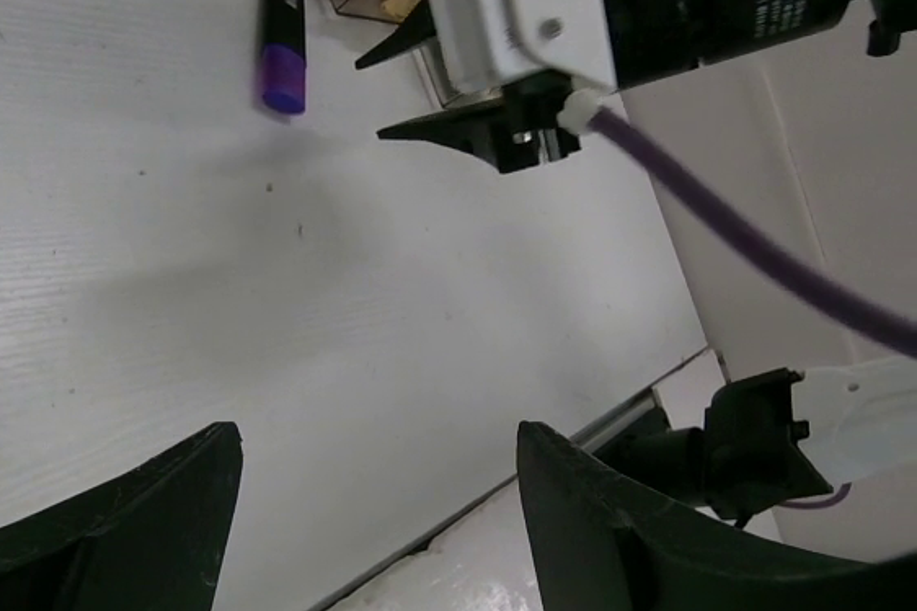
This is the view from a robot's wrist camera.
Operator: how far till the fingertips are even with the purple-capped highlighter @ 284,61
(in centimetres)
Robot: Approximately 26.9 centimetres.
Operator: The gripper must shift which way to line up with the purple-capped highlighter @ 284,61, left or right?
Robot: Left.
